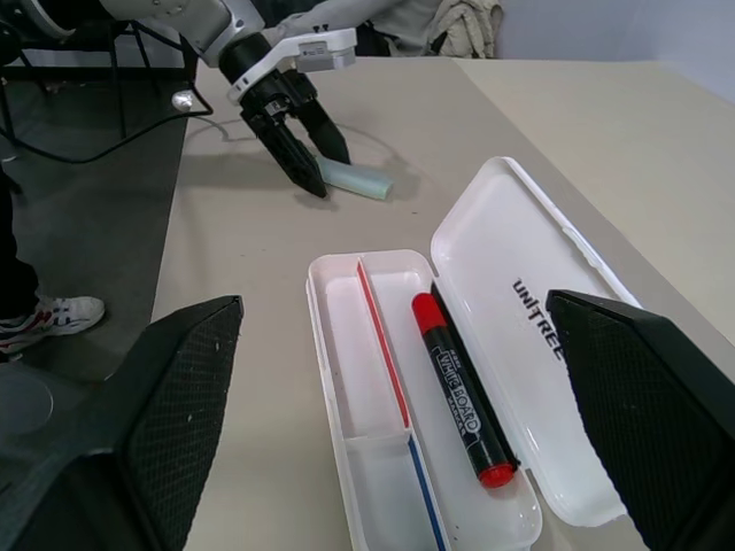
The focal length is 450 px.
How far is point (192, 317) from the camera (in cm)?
8.0
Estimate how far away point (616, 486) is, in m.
0.076
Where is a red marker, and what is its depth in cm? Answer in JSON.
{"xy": [494, 470], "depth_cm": 21.4}
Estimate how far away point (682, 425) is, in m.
0.062
